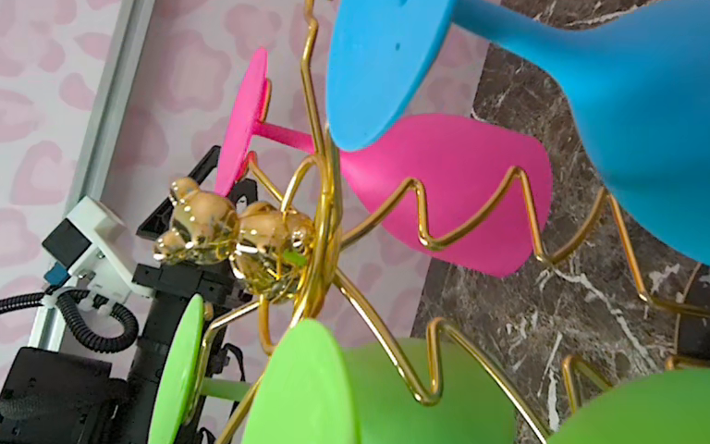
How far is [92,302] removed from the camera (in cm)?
48.9

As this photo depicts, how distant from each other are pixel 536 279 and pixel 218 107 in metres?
0.41

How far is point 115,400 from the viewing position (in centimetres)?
45.9

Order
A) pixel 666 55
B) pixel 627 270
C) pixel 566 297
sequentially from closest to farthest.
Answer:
pixel 666 55 → pixel 627 270 → pixel 566 297

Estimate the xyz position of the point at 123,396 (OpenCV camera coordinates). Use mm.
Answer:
(-151, 106, 458)

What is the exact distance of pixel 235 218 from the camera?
8.49 inches

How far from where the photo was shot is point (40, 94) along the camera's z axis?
27.19 inches

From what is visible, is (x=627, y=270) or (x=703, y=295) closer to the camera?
(x=703, y=295)

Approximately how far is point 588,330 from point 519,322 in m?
0.10

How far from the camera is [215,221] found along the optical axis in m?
0.21

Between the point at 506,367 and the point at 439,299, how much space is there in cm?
16.0

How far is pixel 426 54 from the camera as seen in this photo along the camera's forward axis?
107 mm

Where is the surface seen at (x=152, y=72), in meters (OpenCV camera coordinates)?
(-0.219, -0.159, 0.714)

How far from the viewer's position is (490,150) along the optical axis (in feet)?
1.07

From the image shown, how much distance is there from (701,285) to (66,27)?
0.65 m

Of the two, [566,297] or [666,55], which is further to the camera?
[566,297]

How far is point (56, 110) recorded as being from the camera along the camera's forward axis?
2.291 ft
